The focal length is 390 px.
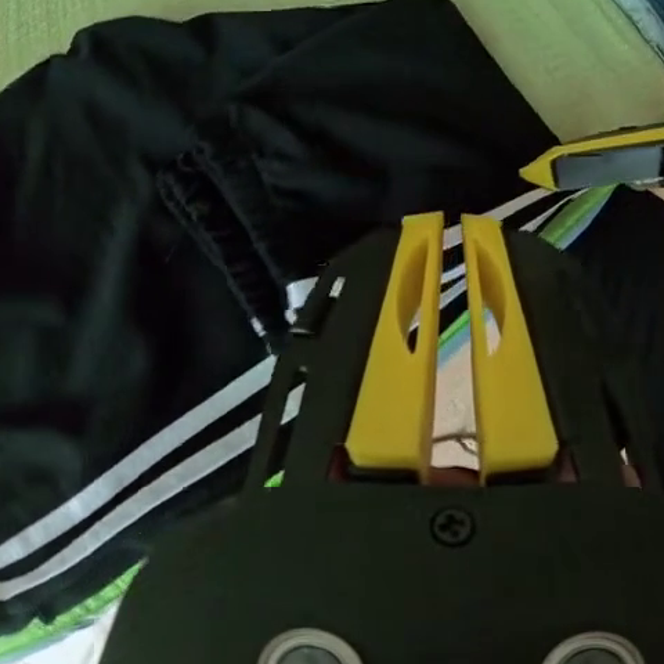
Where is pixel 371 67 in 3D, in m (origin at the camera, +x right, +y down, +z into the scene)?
(0.031, -0.313, 0.396)

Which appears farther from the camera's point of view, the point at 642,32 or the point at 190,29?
the point at 642,32

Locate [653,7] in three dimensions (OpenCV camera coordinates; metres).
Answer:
(0.730, -0.758, 0.477)

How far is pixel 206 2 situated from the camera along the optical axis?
41.0 cm

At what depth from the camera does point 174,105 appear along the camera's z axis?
375 mm

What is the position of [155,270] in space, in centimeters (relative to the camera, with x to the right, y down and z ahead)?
(-18.2, -5.3, 38.6)

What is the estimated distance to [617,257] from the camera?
0.499m

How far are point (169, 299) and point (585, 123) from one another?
694 millimetres

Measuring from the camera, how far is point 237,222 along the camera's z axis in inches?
14.91

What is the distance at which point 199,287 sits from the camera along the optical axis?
0.395 meters

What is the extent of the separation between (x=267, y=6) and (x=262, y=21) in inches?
3.94

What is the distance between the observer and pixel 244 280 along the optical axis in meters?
0.385

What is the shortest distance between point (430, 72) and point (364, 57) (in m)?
0.091

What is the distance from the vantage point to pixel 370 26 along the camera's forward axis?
38.7 cm

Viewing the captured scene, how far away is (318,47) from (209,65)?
13.1cm

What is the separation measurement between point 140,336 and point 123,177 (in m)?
0.161

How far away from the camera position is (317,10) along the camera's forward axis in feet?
1.240

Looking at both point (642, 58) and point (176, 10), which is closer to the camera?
point (176, 10)

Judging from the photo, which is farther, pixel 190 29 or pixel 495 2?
pixel 495 2

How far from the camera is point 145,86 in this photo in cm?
36.5

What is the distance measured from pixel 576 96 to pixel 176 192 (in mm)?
667
